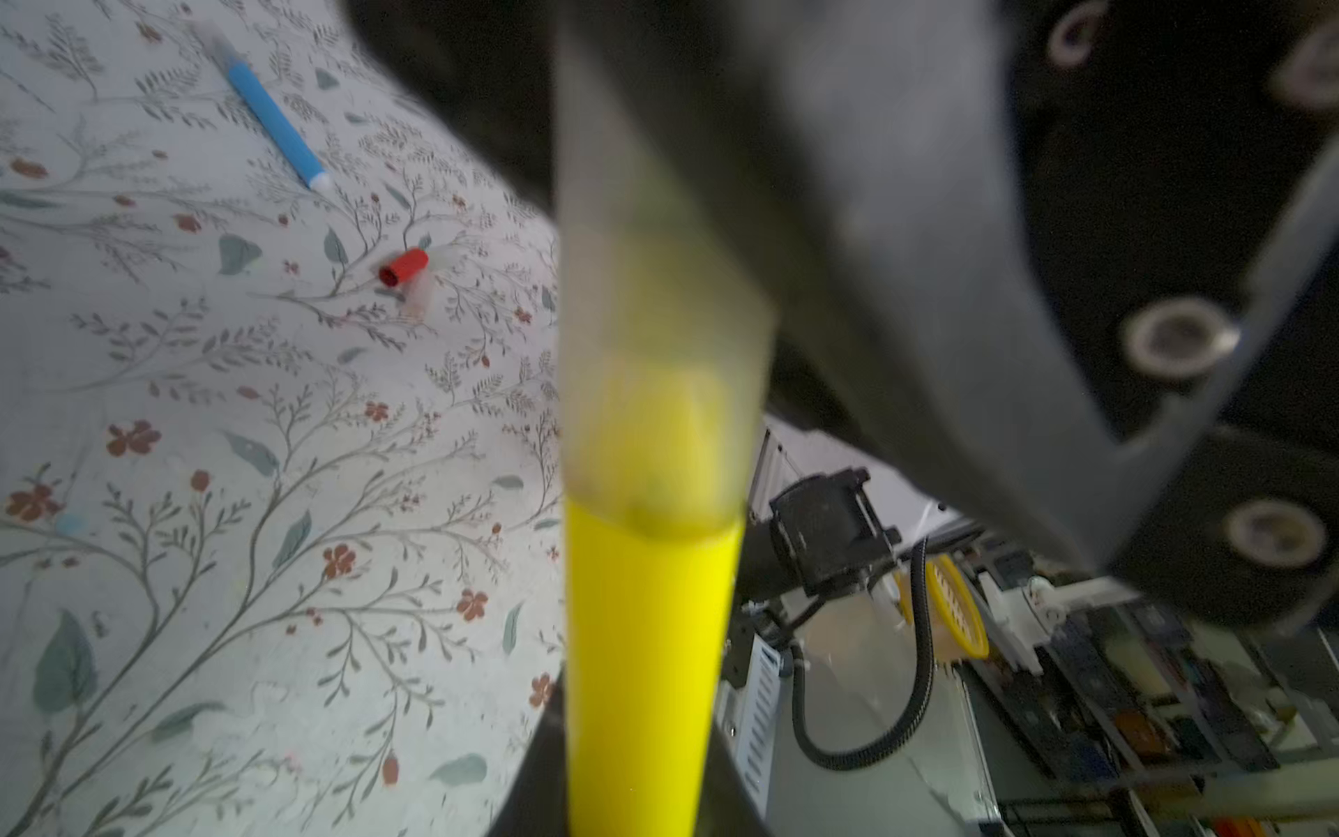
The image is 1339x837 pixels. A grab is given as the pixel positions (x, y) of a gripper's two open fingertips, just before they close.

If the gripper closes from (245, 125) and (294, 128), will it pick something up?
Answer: Yes

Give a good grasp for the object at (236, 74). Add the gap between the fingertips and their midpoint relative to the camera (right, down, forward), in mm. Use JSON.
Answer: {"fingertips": [[232, 120], [307, 137]], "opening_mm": 47, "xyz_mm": [-255, -190, 335]}

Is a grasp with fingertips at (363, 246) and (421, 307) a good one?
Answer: Yes

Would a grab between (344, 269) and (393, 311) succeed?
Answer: No

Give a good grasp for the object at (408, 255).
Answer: [[382, 252], [422, 292]]

